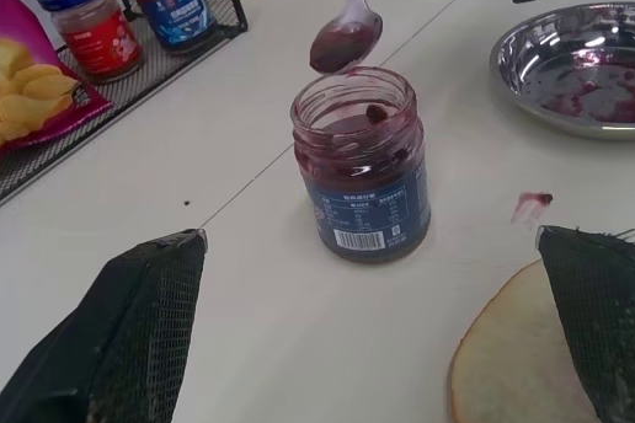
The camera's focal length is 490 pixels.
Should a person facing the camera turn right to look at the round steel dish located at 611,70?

no

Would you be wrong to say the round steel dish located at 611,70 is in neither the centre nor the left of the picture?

no

